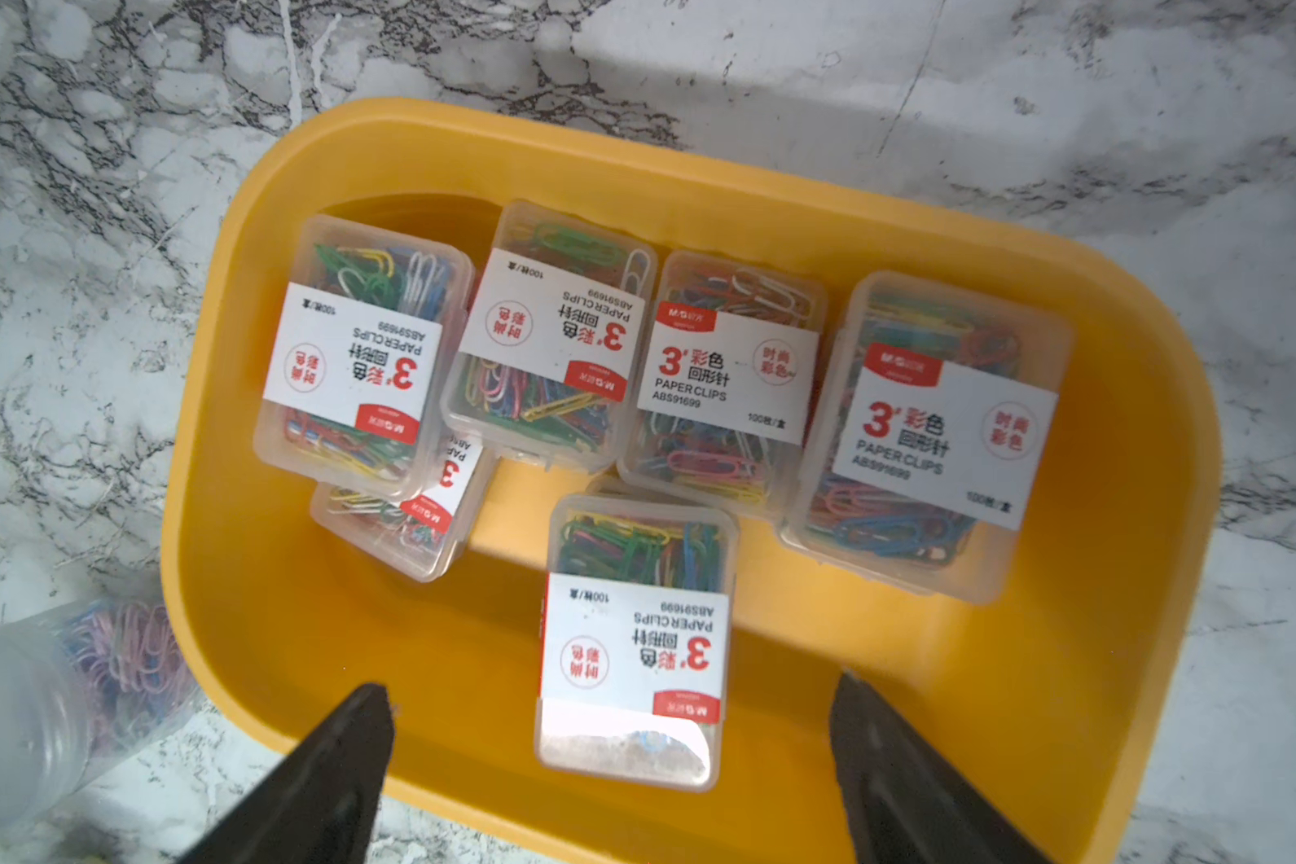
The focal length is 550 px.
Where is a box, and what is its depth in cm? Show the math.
Position in the image: (1122, 653)
Endpoints: (179, 423), (1183, 637)
Apparent size = √((1183 − 179)² + (637 − 423)²) = 1027 px
True size ≈ 25.1 cm
Depth = focal length × true size / apparent size = 550 × 25.1 / 1027 = 13.4 cm
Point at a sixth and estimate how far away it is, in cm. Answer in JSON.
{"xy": [400, 517], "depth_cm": 17.9}
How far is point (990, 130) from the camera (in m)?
0.187
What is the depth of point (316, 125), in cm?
14.4
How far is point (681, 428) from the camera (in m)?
0.160
